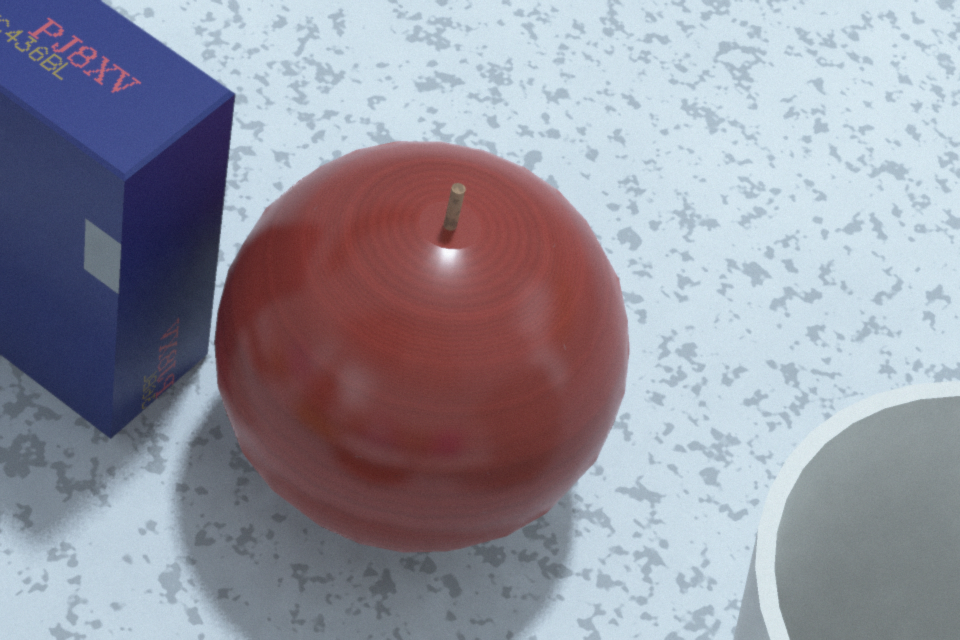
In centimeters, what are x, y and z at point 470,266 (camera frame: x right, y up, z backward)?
(-0.2, 1.0, -40.8)

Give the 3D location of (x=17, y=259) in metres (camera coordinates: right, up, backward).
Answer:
(-0.089, 0.012, -0.439)

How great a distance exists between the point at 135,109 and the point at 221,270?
3.50 inches

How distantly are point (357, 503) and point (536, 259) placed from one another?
5.5 centimetres

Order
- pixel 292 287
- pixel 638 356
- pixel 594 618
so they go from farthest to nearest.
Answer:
pixel 638 356, pixel 594 618, pixel 292 287

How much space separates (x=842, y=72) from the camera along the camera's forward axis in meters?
0.558

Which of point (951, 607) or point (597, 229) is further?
point (597, 229)

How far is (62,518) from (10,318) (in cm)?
4.2

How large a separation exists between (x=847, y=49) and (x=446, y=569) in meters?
0.187

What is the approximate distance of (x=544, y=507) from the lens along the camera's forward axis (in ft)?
1.411

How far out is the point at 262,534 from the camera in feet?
1.485

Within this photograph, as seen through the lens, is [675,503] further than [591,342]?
Yes

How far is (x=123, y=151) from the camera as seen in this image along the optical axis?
0.400 meters

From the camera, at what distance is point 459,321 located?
40.4 cm

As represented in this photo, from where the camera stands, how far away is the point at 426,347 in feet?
1.319

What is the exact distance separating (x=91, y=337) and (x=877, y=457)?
153 millimetres

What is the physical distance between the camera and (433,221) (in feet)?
1.352

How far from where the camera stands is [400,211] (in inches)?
16.27

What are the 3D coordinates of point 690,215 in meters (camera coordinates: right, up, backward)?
(0.048, 0.024, -0.522)

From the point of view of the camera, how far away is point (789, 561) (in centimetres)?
38.7

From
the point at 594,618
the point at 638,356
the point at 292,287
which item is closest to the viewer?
the point at 292,287

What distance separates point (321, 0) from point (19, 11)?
13.8cm

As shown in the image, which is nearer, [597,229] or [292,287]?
[292,287]
